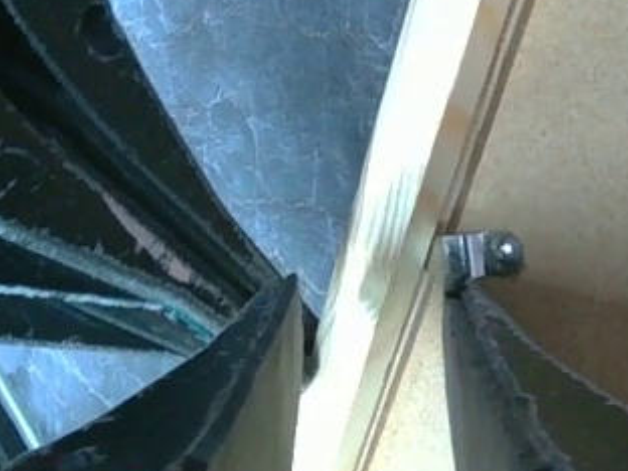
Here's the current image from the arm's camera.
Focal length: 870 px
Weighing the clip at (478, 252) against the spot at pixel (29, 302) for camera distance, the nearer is the clip at (478, 252).
